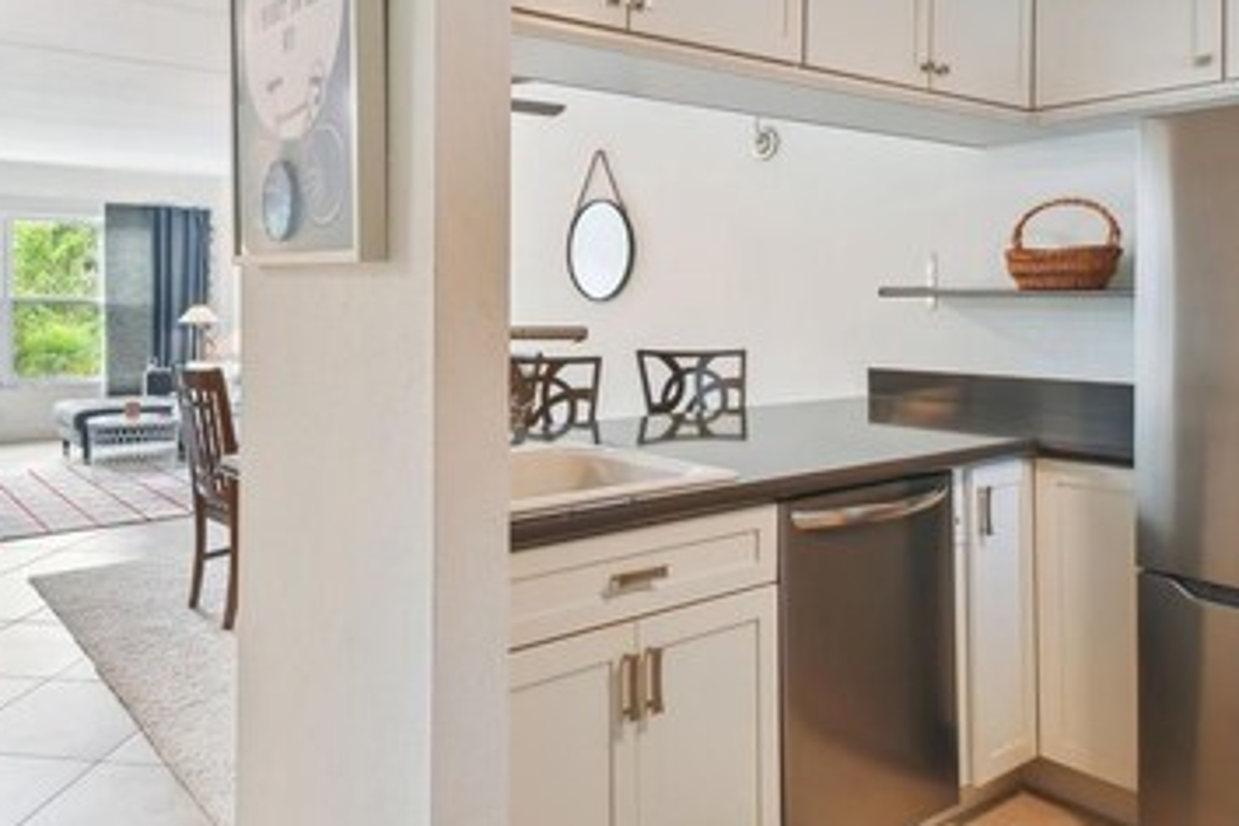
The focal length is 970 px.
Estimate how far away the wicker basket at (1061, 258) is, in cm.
263.7
